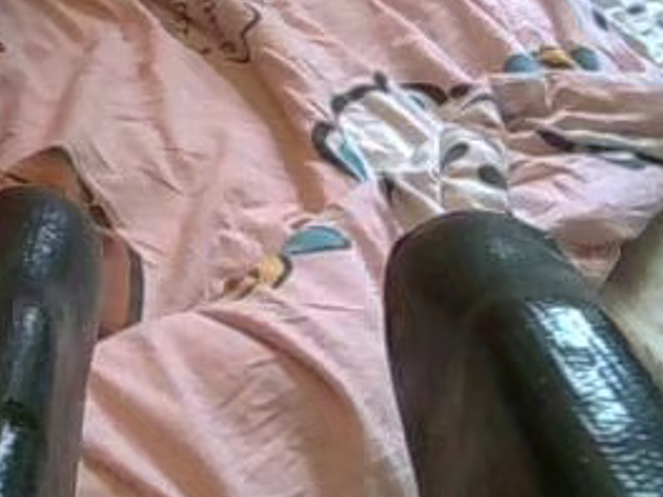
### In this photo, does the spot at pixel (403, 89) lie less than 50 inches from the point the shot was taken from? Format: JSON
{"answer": true}

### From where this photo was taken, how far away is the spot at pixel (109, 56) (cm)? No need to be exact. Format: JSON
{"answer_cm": 51}

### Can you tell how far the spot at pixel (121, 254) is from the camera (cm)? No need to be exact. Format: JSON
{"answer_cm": 40}

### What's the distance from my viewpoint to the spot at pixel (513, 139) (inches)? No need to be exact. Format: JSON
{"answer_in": 21}

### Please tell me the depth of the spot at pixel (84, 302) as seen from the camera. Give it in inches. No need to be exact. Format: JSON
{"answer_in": 4}

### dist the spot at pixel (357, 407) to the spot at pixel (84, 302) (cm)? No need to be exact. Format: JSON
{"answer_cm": 24}

